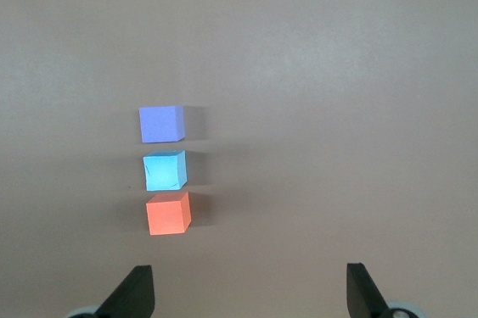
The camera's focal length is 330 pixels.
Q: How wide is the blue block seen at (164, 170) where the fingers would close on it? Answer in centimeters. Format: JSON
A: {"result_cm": 7.5}
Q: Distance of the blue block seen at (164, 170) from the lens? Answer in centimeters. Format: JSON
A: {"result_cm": 56.9}
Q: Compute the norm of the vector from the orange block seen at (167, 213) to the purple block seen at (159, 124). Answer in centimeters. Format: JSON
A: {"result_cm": 15.9}
